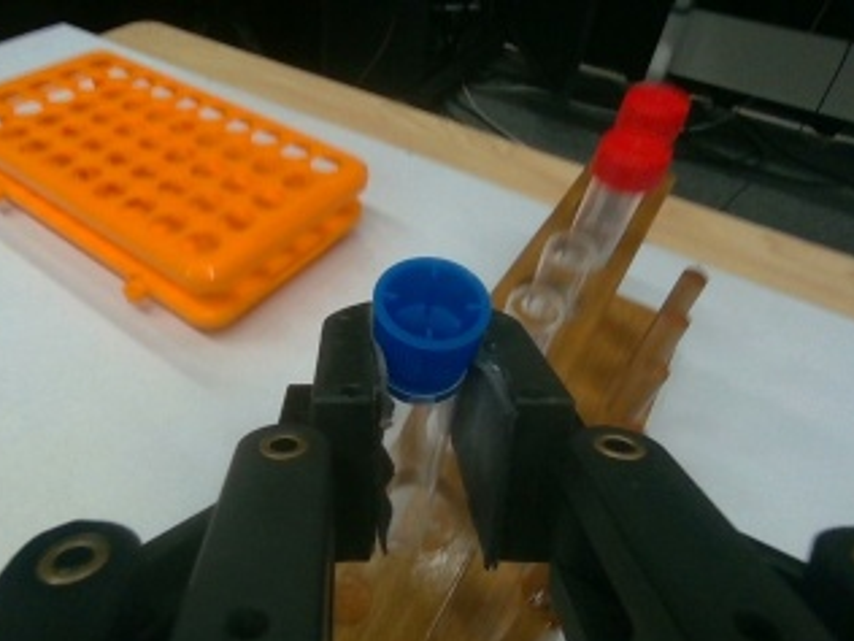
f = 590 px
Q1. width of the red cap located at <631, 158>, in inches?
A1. 0.8 inches

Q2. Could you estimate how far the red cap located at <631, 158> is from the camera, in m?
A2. 0.170 metres

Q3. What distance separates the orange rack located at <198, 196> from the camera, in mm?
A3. 294 millimetres

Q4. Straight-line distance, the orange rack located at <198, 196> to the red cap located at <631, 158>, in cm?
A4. 20.2 centimetres

